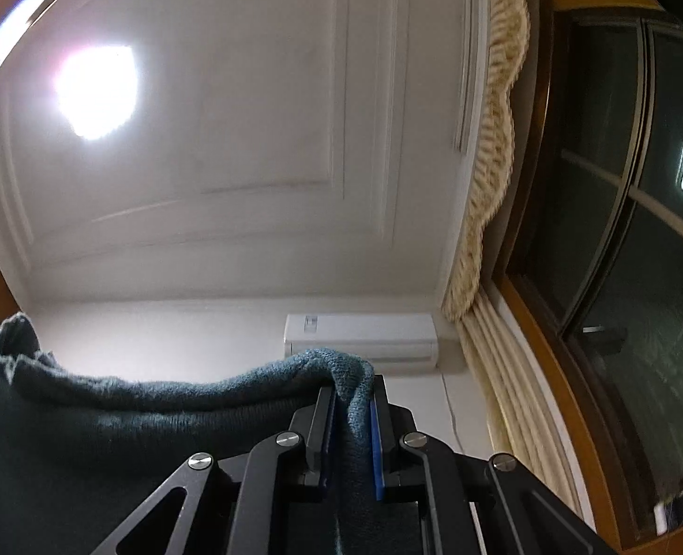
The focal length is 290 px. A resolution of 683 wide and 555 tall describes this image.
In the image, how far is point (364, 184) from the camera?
1.527 m

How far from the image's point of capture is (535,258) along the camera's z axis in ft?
4.247

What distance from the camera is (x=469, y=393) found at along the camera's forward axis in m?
1.369

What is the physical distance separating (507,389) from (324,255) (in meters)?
1.298

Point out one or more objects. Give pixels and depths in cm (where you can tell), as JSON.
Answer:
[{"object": "white panelled ceiling", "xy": [266, 117], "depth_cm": 127.8}, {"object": "wood-framed window", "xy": [631, 240]}, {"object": "bright ceiling light", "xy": [94, 92]}]

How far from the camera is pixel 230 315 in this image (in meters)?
1.812

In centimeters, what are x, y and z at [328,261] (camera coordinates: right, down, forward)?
(-8.6, -10.2, 185.3)

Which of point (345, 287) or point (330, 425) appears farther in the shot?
point (345, 287)

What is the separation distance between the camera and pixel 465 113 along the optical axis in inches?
45.98

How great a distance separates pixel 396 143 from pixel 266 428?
4.875ft

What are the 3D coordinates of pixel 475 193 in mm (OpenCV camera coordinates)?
(675, -441, 1323)

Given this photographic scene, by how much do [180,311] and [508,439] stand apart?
2.117 meters

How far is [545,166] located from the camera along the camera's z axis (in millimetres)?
1035

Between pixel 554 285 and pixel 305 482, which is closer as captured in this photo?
pixel 305 482

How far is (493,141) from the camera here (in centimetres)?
107.2

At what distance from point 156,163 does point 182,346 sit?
114.2 cm

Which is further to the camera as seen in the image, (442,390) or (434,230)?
(434,230)

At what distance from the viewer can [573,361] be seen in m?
0.900
